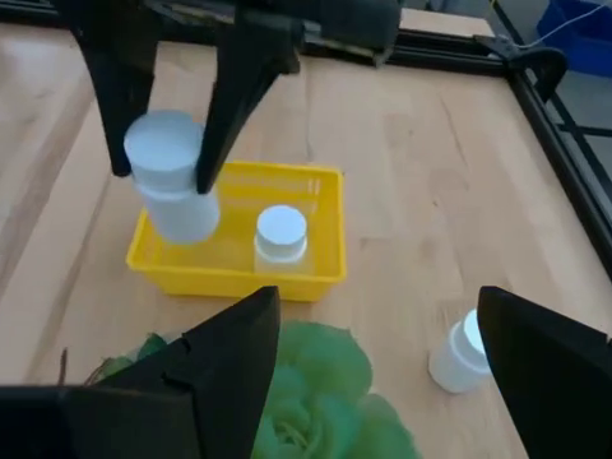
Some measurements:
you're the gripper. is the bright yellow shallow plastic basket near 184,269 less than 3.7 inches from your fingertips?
No
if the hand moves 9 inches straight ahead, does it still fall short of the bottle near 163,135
No
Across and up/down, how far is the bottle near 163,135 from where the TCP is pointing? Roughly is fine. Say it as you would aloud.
Four inches left, one inch up
